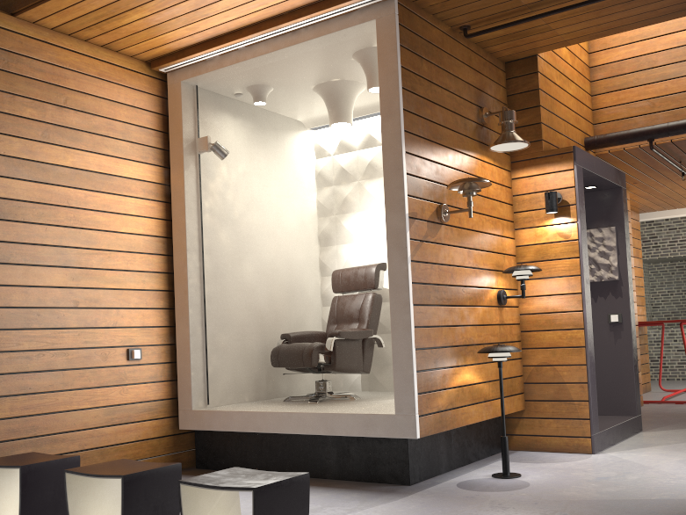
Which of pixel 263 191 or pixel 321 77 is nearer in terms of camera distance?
pixel 321 77

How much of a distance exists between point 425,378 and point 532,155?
2.28 m

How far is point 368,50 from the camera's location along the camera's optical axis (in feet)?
17.8

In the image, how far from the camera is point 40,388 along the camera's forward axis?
15.9ft

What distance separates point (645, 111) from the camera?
701cm

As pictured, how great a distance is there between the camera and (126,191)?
5.58m

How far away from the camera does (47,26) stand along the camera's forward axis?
517 cm

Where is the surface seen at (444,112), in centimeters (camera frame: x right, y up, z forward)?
(68, 98, 529)

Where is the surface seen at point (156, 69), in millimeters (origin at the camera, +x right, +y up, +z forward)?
(-1390, 1396, 5873)

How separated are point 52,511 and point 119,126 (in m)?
2.81

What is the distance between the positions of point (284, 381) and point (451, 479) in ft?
6.61

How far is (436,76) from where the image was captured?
5.25 meters

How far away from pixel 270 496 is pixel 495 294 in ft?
10.4

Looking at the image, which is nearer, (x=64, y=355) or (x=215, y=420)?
(x=64, y=355)

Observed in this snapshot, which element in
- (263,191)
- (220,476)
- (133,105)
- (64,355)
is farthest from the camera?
(263,191)

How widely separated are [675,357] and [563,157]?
319 inches

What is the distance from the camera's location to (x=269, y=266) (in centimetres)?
654

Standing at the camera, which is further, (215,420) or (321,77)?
(321,77)

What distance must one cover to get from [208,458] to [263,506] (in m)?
2.99

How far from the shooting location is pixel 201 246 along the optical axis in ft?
19.3

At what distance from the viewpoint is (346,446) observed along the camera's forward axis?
16.7 ft

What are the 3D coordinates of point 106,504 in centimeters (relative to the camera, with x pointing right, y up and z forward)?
(-114, -119, 370)

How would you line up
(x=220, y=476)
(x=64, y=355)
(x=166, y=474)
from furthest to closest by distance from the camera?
(x=64, y=355) > (x=166, y=474) > (x=220, y=476)
